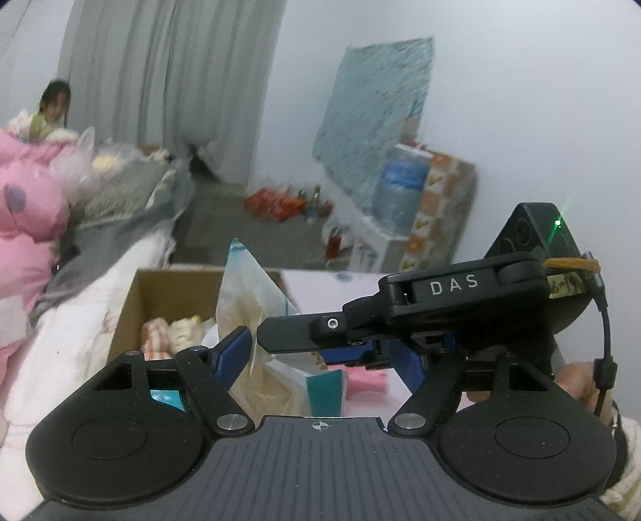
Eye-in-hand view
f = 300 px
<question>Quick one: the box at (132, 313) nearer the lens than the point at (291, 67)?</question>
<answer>Yep.</answer>
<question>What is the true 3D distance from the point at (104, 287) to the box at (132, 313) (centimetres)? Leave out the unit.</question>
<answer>9.3</answer>
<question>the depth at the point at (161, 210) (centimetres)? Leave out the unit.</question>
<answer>67.5</answer>
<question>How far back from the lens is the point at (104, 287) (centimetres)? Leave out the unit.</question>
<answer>36.9</answer>
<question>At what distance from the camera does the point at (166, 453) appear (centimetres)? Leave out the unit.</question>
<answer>4.6</answer>
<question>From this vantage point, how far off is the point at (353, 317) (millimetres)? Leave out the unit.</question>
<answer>115</answer>
